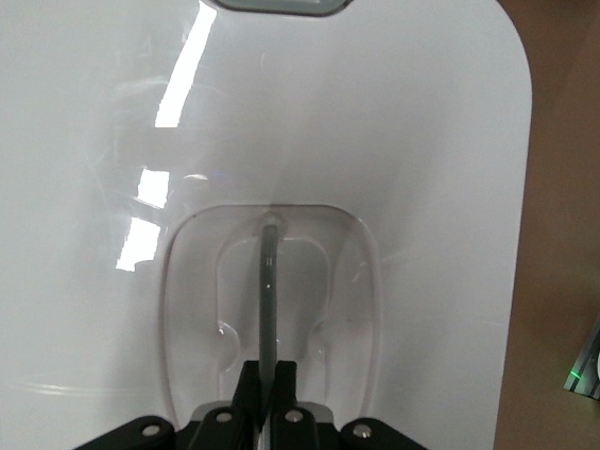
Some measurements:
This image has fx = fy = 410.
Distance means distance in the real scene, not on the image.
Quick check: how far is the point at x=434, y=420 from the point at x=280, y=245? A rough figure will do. 12 cm
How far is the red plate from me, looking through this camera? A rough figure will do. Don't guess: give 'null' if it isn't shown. null
